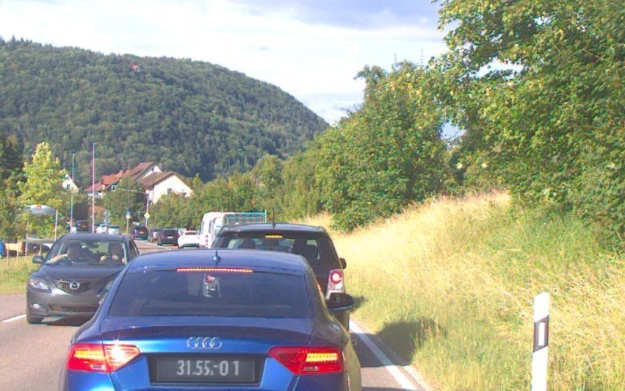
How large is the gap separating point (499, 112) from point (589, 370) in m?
15.1

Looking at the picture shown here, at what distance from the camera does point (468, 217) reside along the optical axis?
142ft

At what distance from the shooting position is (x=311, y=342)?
21.5 ft

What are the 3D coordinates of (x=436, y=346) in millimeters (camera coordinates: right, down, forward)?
(1480, 1718, 14116)

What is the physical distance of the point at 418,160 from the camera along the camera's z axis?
56957mm

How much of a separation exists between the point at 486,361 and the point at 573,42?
39.5 ft

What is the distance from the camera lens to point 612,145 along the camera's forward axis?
57.6 ft

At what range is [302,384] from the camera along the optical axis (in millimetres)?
6439

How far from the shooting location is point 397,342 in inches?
648

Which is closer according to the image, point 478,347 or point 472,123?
point 478,347

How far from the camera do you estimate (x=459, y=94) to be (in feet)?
88.0

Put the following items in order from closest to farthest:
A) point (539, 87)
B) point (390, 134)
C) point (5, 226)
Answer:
point (539, 87), point (390, 134), point (5, 226)

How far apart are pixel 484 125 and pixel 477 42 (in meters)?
2.80

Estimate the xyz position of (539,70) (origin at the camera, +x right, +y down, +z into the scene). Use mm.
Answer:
(4478, -2332, 23418)

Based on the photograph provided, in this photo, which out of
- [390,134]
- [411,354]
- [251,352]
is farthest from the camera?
[390,134]

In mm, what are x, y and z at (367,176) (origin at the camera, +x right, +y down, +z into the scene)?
(2619, -858, 56678)

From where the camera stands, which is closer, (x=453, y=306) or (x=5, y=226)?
(x=453, y=306)

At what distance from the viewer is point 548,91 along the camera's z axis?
23327mm

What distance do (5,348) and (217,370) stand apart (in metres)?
9.70

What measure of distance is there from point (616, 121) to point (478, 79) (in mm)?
6932

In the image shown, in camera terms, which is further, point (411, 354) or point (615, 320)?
point (411, 354)

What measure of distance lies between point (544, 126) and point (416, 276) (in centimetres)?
515

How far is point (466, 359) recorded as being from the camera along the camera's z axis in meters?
13.1
